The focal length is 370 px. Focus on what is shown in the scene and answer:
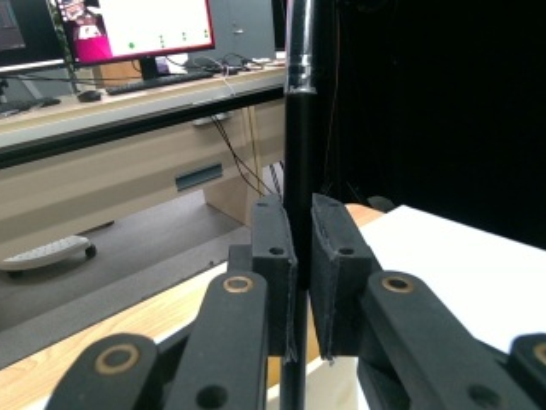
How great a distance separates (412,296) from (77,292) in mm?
1744

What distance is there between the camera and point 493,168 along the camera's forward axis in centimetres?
120.0

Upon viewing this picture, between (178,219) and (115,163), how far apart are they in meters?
0.812

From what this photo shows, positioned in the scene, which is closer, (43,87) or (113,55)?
(113,55)

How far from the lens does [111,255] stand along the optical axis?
181.0 cm

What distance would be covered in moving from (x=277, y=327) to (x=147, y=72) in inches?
71.91

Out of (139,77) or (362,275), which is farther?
(139,77)

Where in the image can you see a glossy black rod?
(302, 128)

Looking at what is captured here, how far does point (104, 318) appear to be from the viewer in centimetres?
138.6

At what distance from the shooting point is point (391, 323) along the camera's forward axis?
61 mm

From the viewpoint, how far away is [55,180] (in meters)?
1.213

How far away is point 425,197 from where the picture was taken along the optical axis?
1.459m

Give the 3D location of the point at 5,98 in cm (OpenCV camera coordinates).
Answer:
(-123.6, -49.4, 164.7)

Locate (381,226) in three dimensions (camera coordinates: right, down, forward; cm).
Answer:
(14.9, 2.9, 51.7)

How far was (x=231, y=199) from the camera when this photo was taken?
1.955 m

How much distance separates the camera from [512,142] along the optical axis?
112.5 cm

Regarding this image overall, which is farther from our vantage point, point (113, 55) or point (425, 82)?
point (113, 55)

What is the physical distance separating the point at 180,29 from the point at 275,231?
1.765 m
